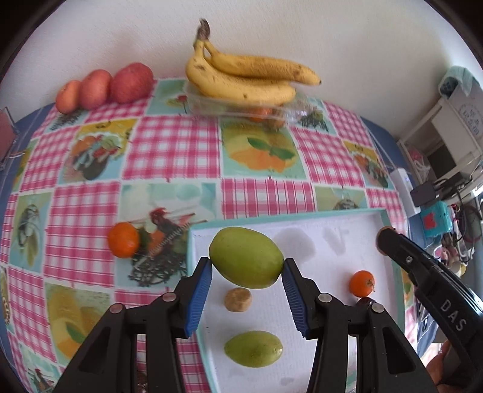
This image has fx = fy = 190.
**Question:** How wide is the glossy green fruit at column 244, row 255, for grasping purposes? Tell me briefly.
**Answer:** 1.9 inches

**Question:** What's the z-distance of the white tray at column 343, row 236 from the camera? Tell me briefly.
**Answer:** Looks like 9.1 inches.

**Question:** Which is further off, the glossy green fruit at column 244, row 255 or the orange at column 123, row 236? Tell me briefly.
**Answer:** That's the orange.

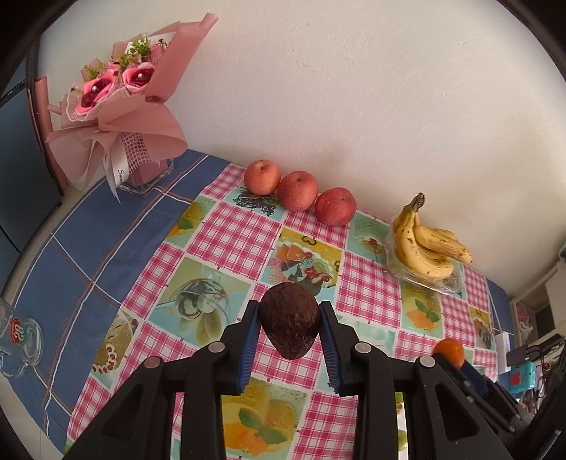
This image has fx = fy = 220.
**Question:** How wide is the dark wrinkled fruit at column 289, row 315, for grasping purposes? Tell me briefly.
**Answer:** 1.2 inches

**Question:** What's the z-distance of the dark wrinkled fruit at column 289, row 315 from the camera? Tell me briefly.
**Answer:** Looks like 4.0 inches.

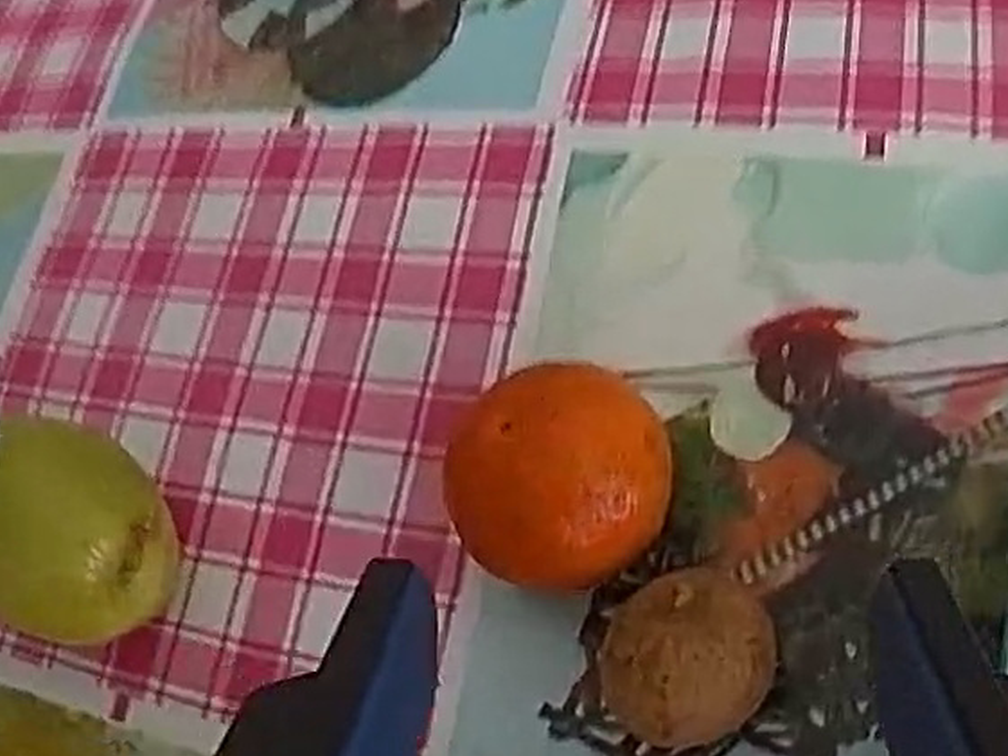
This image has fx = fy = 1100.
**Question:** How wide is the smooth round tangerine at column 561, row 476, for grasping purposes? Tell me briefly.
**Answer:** 1.4 inches

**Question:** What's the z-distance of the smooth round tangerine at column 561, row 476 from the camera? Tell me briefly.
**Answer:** Looks like 6.2 inches.

